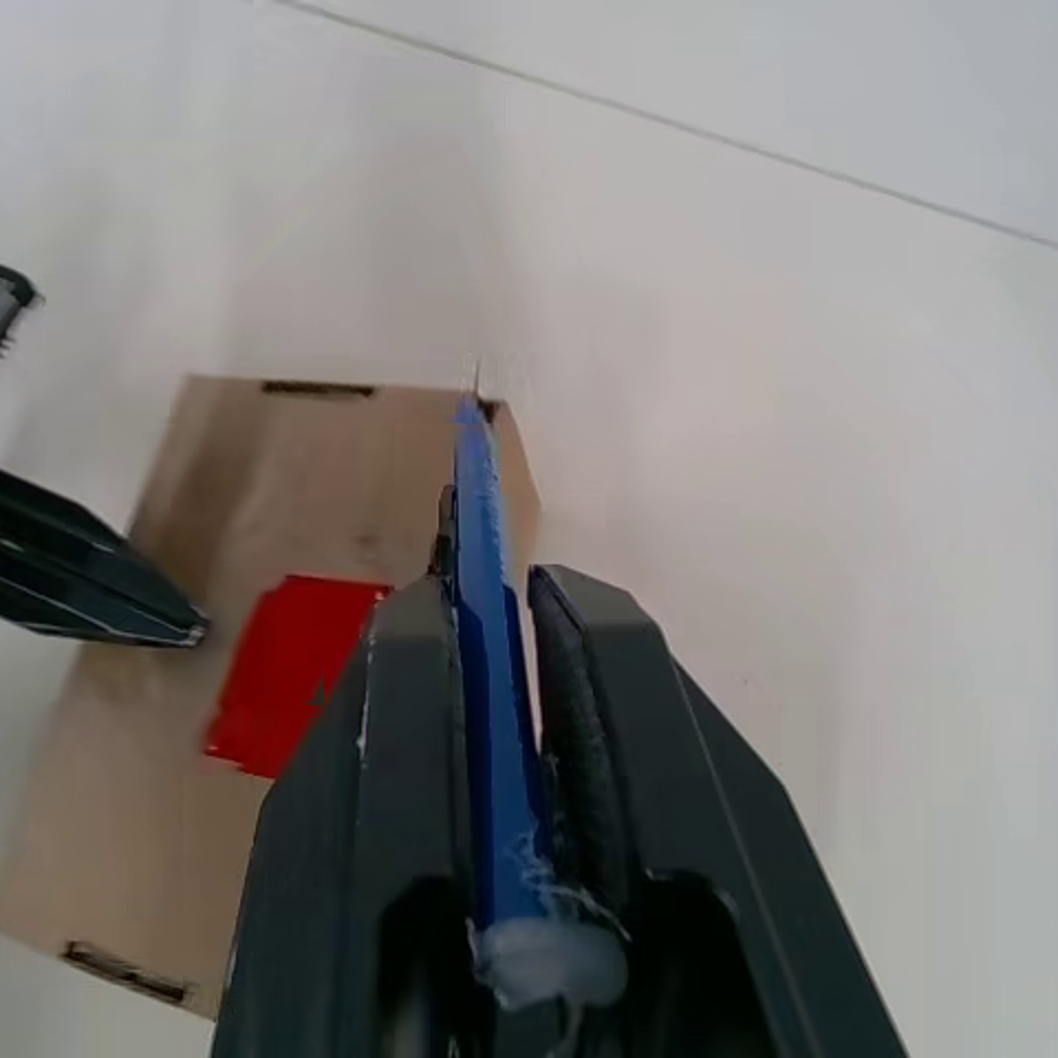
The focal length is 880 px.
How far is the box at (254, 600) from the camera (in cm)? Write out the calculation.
Actual size: about 14.6 cm
Opposite edges: (104, 978), (340, 386)
Size in the image = sqrt((340 - 104)^2 + (978 - 386)^2) = 637 px
Depth = focal length * actual size / size in the image = 880 * 14.6 / 637 = 20.2 cm
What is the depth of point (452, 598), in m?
0.09
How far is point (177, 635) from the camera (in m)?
0.20
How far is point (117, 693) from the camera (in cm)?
20.4
